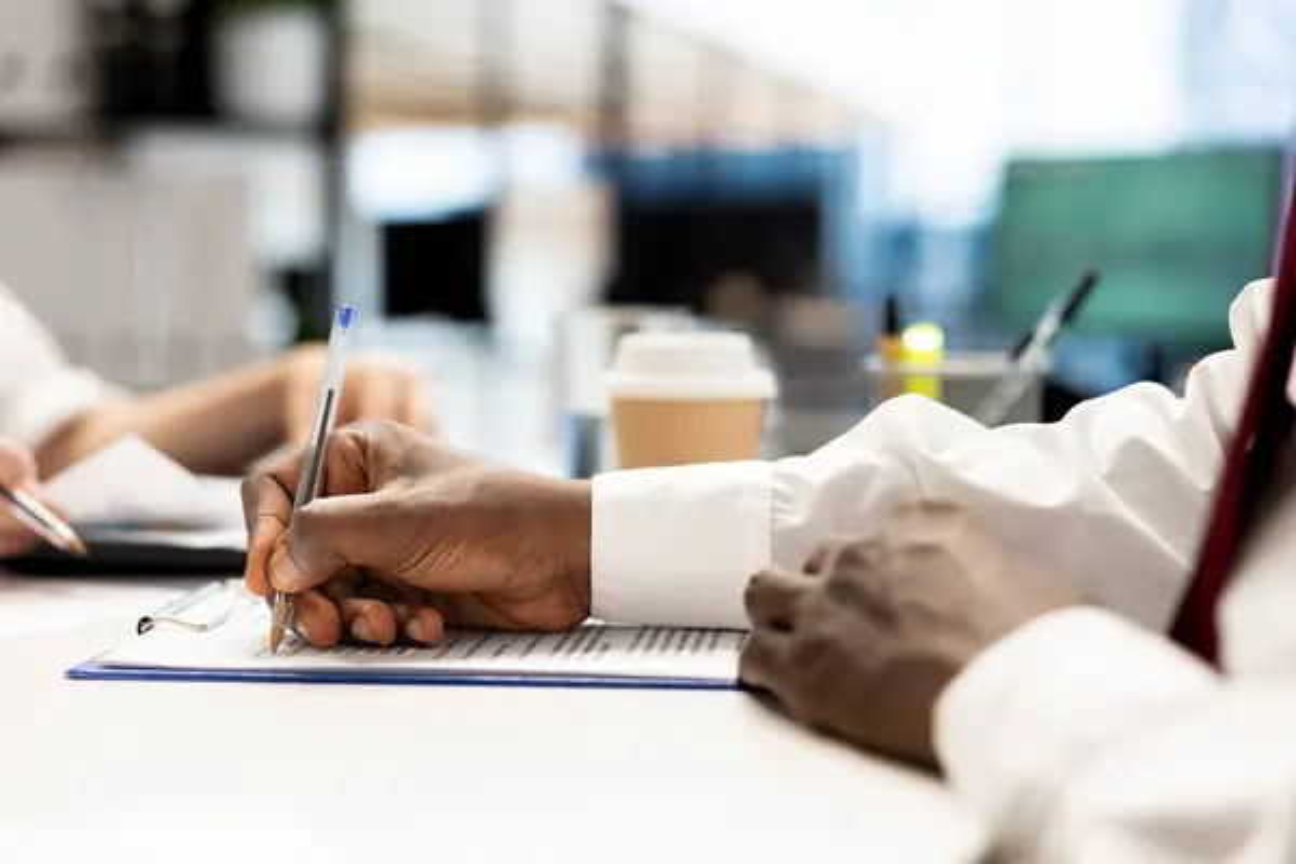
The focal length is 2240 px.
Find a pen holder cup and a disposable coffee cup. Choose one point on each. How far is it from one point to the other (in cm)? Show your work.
Pen holder cup: at (955, 383), depth ≈ 131.1 cm
Disposable coffee cup: at (687, 398), depth ≈ 119.5 cm
Difference across the image ≈ 15.9 cm
Depth difference = 131.1 − 119.5 = 11.6 cm
Straight-line distance = √(difference across the image² + depth difference²) = √(15.9² + 11.6²) = 19.7 cm
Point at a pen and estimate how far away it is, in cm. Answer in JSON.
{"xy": [314, 450], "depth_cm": 95.5}
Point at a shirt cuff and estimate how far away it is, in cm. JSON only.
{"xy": [1055, 709], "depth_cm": 71.0}
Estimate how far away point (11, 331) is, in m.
1.582
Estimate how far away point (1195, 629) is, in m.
0.772
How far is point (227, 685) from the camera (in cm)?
86.8
